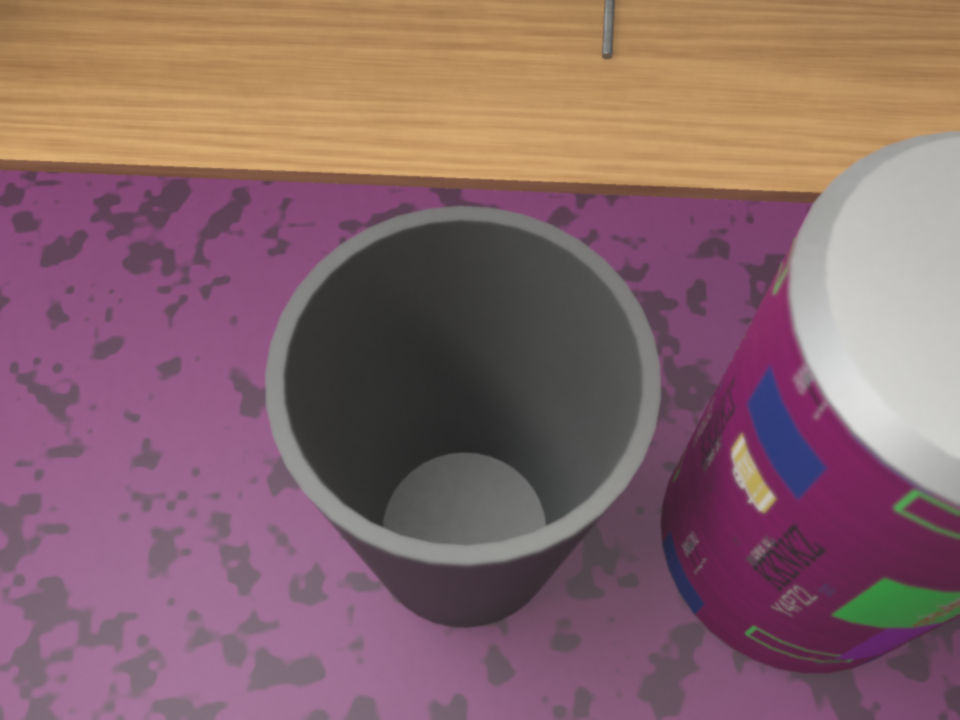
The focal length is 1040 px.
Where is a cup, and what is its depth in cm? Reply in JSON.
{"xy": [463, 402], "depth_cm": 24.1}
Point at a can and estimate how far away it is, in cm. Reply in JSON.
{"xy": [836, 433], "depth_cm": 14.8}
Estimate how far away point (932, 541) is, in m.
0.15
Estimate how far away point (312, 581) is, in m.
0.25
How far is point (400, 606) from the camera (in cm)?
25.0
